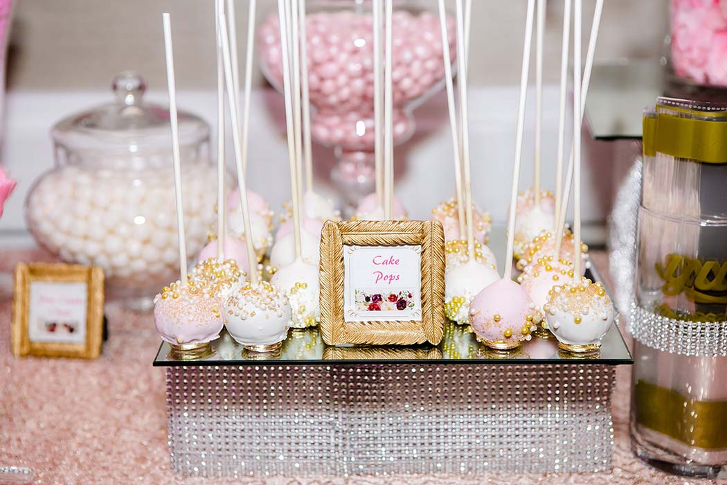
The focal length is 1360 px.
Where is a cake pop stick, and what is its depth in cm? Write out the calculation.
Pixel: (174, 149)
Endpoints: (165, 14), (185, 284)
Size in the image = √((185 − 165)² + (284 − 14)²) = 271 px
Actual size ≈ 15.1 cm
Depth = focal length × actual size / size in the image = 1360 × 15.1 / 271 = 75.8 cm
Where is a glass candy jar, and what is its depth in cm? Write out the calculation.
Pixel: (124, 192)
Endpoints: (113, 297), (136, 77)
Size in the image = √((136 − 113)² + (297 − 77)²) = 221 px
Actual size ≈ 15.8 cm
Depth = focal length × actual size / size in the image = 1360 × 15.8 / 221 = 97.2 cm
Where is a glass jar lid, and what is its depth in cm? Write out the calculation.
Pixel: (128, 125)
Endpoints: (52, 128), (206, 123)
Size in the image = √((206 − 52)² + (128 − 123)²) = 154 px
Actual size ≈ 11.1 cm
Depth = focal length × actual size / size in the image = 1360 × 11.1 / 154 = 98.0 cm
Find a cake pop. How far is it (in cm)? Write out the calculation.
Pixel: (255, 296)
Endpoints: (217, 0), (261, 349)
Size in the image = √((261 − 217)² + (349 − 0)²) = 352 px
Actual size ≈ 19.7 cm
Depth = focal length × actual size / size in the image = 1360 × 19.7 / 352 = 76.1 cm
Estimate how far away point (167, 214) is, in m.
0.962
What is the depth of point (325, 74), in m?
0.947
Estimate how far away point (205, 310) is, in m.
0.762
